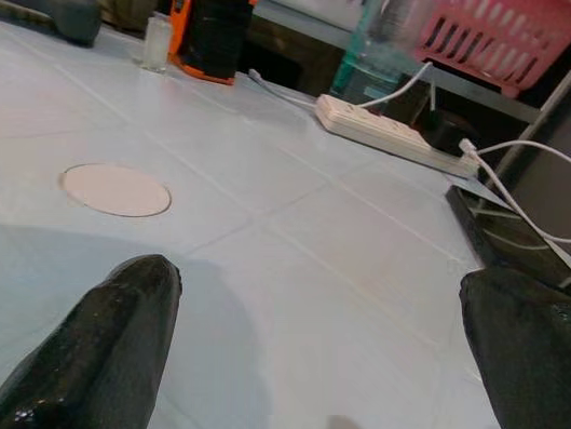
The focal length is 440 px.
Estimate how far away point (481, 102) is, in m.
0.634
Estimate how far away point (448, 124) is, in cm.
48.2
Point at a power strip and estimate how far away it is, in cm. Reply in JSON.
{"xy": [393, 123], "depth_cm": 50.3}
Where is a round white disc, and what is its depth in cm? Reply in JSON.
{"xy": [114, 189], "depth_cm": 20.7}
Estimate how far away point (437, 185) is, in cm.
44.3
